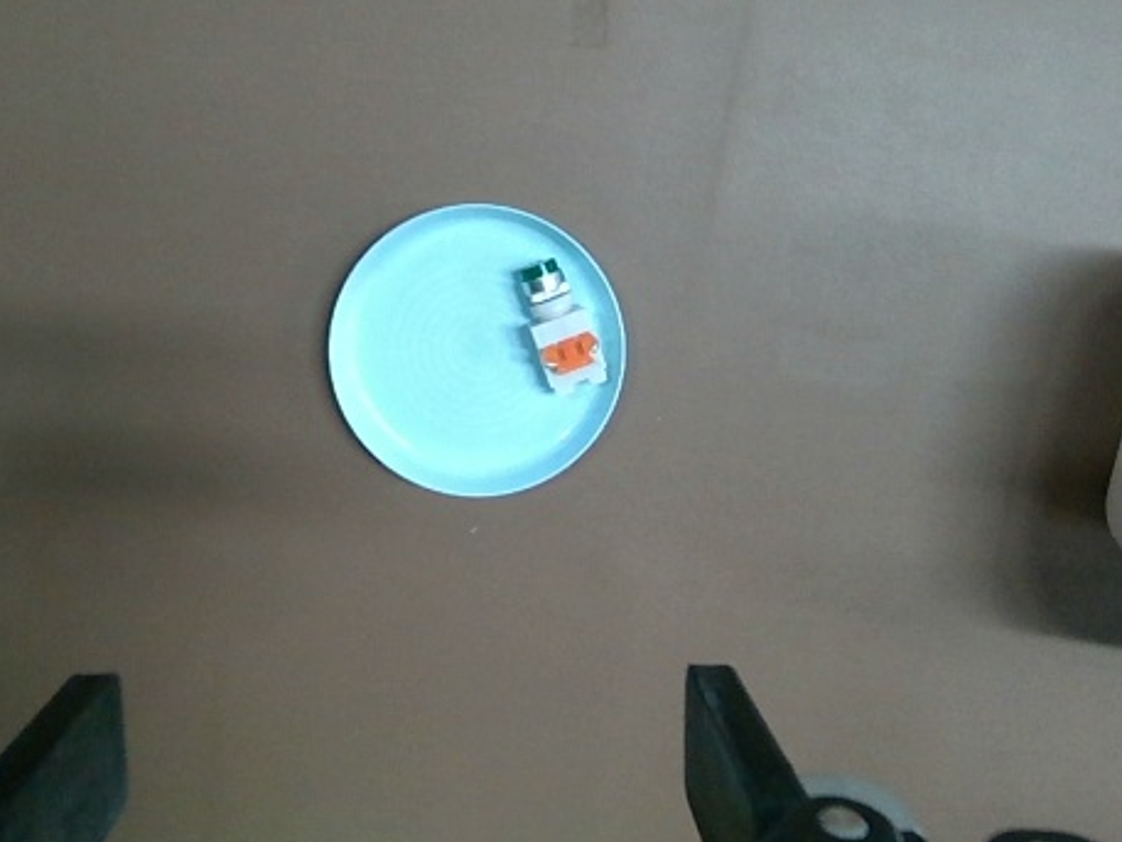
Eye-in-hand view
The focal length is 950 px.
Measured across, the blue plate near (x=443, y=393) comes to 18.4 centimeters.
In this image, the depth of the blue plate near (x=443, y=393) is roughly 60.7 centimeters.
